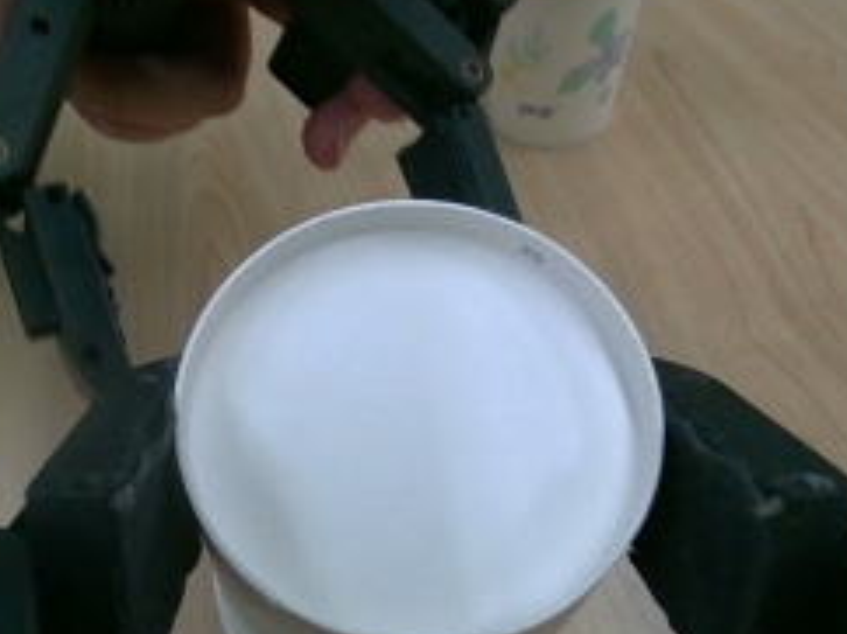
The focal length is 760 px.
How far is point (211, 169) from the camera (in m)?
0.35
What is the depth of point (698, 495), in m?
0.08
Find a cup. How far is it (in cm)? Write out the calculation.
Pixel: (421, 397)
Edges: (202, 318), (578, 598)
Span in the image = √((578 − 202)² + (598 − 318)²) = 469 px
Actual span ≈ 5.1 cm
Depth = focal length × actual span / span in the image = 760 × 5.1 / 469 = 8.3 cm
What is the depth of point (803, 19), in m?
0.35
